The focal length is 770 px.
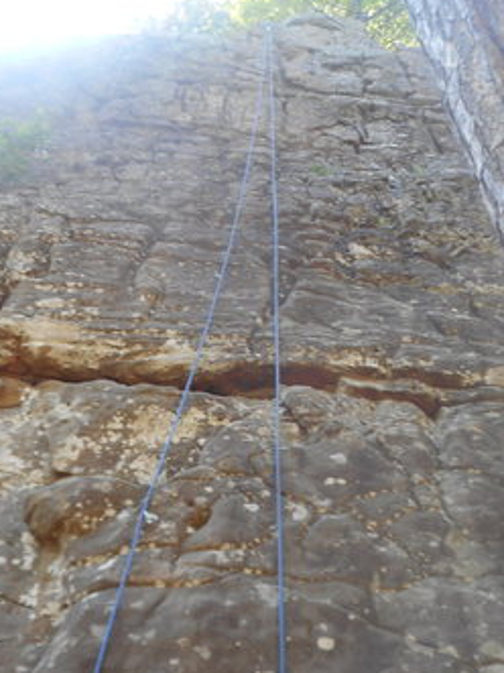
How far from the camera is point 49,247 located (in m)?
4.53

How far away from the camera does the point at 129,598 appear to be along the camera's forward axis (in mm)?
2630

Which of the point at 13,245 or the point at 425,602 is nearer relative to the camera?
the point at 425,602

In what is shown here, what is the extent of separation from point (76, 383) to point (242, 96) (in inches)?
154

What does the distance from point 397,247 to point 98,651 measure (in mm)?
3369

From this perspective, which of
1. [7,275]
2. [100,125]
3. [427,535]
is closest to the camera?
[427,535]

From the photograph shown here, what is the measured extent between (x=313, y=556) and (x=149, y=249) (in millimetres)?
2405

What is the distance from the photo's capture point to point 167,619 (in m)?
2.55

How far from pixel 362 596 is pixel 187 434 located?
1084mm

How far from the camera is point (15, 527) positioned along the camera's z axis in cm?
297

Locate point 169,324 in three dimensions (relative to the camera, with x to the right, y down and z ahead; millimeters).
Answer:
(-419, -63, 4036)

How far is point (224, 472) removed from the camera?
10.4 ft

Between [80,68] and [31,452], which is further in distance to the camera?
[80,68]

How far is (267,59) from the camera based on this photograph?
752 cm

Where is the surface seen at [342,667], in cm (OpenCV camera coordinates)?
(29, 104, 243)

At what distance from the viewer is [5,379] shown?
12.1 ft

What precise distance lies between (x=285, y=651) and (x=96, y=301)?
223 cm

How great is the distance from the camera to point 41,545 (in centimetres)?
292

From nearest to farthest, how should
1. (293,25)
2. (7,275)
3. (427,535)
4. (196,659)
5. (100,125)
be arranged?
(196,659) → (427,535) → (7,275) → (100,125) → (293,25)

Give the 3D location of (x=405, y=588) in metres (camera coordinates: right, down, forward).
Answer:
(0.55, 0.90, 2.73)

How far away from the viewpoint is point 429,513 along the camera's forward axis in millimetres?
3050

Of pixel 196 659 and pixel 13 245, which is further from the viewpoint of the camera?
pixel 13 245

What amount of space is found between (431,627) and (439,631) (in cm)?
3
